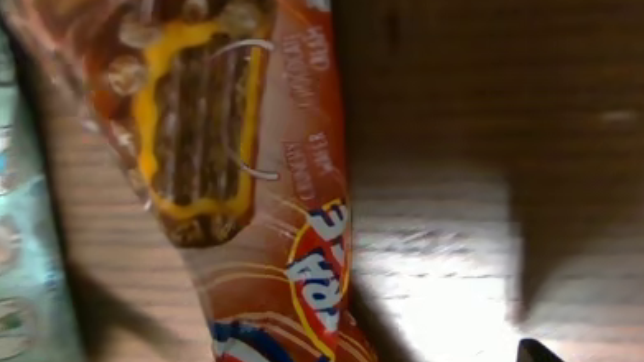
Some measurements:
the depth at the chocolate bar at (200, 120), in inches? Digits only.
2.8
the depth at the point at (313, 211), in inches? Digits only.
3.1
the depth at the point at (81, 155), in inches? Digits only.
4.2
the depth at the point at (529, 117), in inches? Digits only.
3.3
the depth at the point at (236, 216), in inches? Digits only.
3.0
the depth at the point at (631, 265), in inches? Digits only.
3.5
